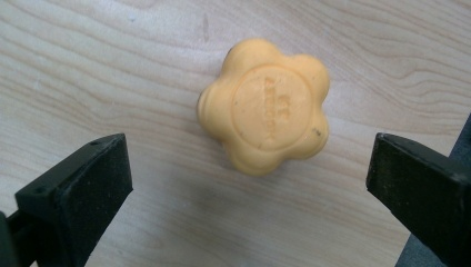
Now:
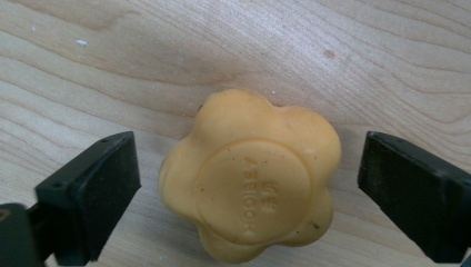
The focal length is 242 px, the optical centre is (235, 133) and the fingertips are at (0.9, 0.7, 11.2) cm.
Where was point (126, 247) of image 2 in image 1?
[154, 196]
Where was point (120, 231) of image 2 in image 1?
[150, 181]
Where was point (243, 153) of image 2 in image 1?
[264, 75]
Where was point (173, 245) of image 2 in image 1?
[197, 191]
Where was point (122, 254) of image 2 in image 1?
[151, 203]
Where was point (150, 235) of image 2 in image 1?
[176, 182]
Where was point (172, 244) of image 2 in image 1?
[196, 190]
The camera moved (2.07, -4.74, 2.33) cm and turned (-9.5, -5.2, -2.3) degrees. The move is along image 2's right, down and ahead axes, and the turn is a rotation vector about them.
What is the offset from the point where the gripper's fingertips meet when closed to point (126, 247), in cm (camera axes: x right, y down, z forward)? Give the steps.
Match in image 1: (154, 196)
Lens distortion: small
Without the rotation = (154, 196) rotated by (9.5, 5.2, 2.3) degrees = (178, 151)
Disparity in y = 151 − 247 = -96 px
Pixels from centre = 151 − 133 = 18 px
Depth = (focal length × move down − pixels from centre × move ahead) ÷ disparity = (242 × (-4.74) − 18 × 2.33) ÷ (-96) = (-1147.08 − 41.94) ÷ (-96) = -1189.02 ÷ (-96) = 12.4 cm
Right of the camera = (x − centre x) × depth ÷ focal length = (126 − 235) × 12.4 ÷ 242 = -5.6 cm
Down from the camera = (y − centre y) × depth ÷ focal length = (247 − 133) × 12.4 ÷ 242 = 5.8 cm
From the fingertips = (right, down, depth) − fingertips = (-5.6, 5.8, 12.4) − (0.9, 0.7, 11.2) = (-6.5, 5.1, 1.2) cm
Between the fingers? no
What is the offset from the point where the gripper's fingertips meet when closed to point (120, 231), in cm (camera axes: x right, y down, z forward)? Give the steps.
Match in image 1: (150, 181)
Lens distortion: small
Without the rotation = (150, 181) rotated by (9.5, 5.2, 2.3) degrees = (174, 137)
Disparity in y = 137 − 231 = -94 px
Pixels from centre = 137 − 133 = 4 px
Depth = (focal length × move down − pixels from centre × move ahead) ÷ disparity = (242 × (-4.74) − 4 × 2.33) ÷ (-94) = (-1147.08 − 9.32) ÷ (-94) = -1156.4 ÷ (-94) = 12.3 cm
Right of the camera = (x − centre x) × depth ÷ focal length = (120 − 235) × 12.3 ÷ 242 = -5.8 cm
Down from the camera = (y − centre y) × depth ÷ focal length = (231 − 133) × 12.3 ÷ 242 = 5.0 cm
From the fingertips = (right, down, depth) − fingertips = (-5.8, 5.0, 12.3) − (0.9, 0.7, 11.2) = (-6.7, 4.3, 1.1) cm
Between the fingers? no
